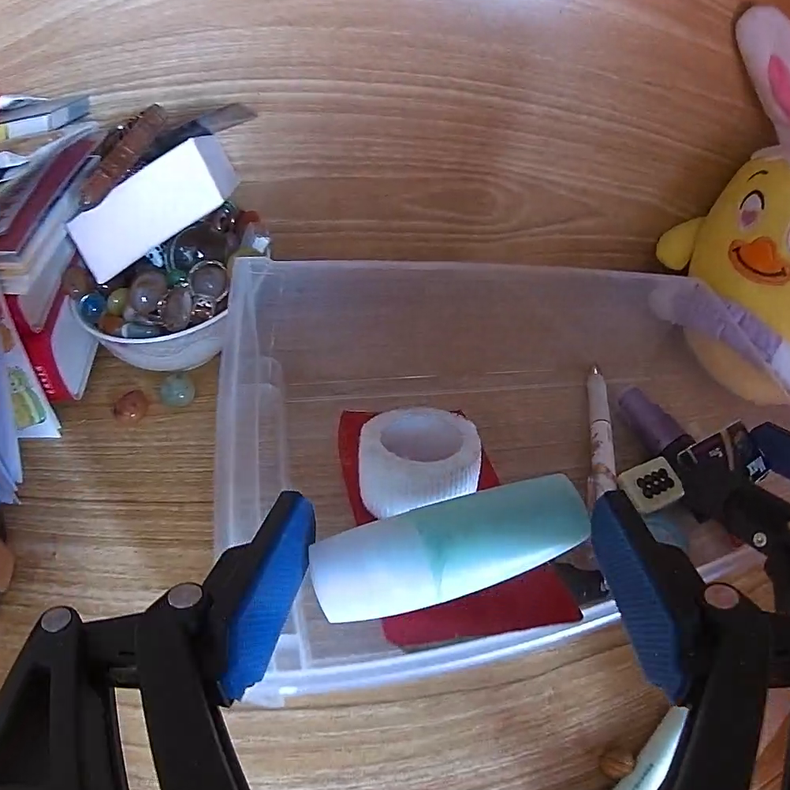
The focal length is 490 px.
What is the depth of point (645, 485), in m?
0.221
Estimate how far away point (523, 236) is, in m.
0.324
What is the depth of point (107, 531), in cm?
16.7
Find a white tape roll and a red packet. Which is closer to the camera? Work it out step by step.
White tape roll: pixel (417, 457), depth ≈ 14.4 cm
Red packet: pixel (531, 600), depth ≈ 12.1 cm
Comparison: 12.1 < 14.4
Closer to the camera: red packet
